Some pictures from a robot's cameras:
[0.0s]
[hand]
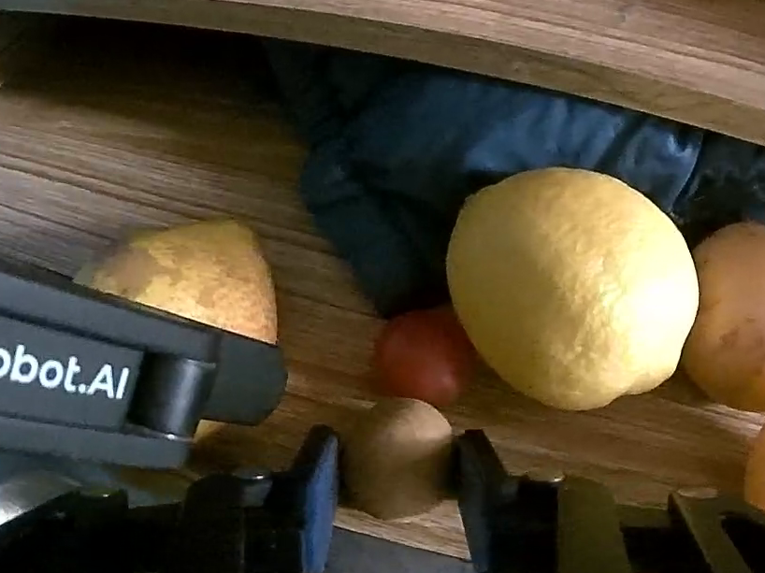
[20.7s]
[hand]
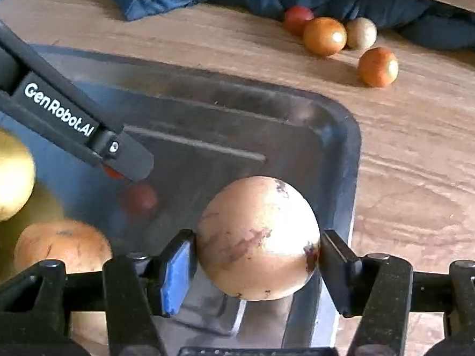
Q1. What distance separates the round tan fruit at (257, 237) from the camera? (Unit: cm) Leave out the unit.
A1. 12.2

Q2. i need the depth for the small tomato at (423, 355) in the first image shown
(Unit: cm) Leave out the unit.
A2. 16.8

